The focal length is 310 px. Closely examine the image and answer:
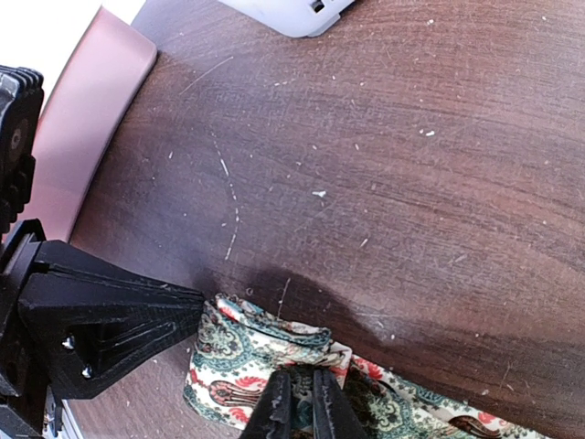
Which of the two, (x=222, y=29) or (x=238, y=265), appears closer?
(x=238, y=265)

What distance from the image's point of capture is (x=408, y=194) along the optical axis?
101 millimetres

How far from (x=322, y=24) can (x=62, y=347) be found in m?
0.18

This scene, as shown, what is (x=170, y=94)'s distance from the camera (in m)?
0.22

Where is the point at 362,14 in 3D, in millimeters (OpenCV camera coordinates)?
(33, -103, 132)

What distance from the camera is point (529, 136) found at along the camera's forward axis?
0.08 meters

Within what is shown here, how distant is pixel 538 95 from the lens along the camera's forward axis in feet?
0.26

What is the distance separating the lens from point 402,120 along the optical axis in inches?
4.26

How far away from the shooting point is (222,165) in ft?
0.52

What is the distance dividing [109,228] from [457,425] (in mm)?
264

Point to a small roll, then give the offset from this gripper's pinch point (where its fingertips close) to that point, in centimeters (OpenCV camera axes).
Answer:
(240, 357), offset (-2.0, -1.0, 0.0)

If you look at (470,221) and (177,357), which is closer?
(470,221)

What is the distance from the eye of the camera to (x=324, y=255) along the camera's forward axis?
114 millimetres

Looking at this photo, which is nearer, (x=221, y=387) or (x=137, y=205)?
(x=221, y=387)

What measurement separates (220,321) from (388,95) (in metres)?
0.10

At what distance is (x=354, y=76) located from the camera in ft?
0.41

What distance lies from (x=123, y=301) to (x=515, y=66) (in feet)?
0.57

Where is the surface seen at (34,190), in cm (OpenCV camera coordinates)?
(-25.7, -2.7, 22.8)
